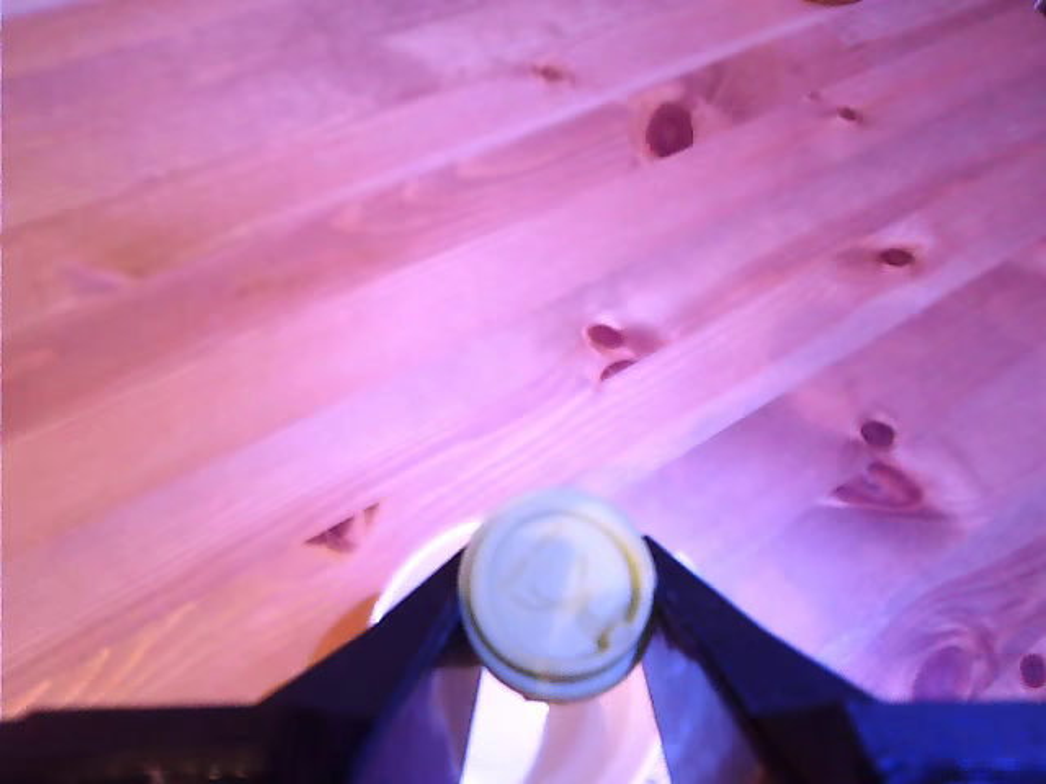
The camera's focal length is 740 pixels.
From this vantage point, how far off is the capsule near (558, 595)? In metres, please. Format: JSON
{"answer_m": 0.106}
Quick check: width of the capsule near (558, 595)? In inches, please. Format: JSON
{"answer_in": 1.1}
